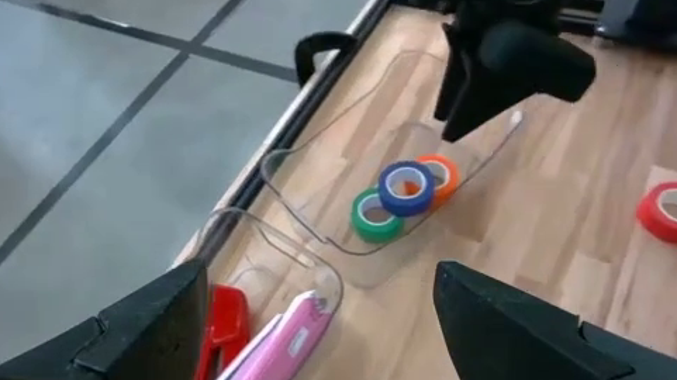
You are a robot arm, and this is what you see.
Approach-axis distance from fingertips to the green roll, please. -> approximately 37.6 cm
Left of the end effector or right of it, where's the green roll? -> right
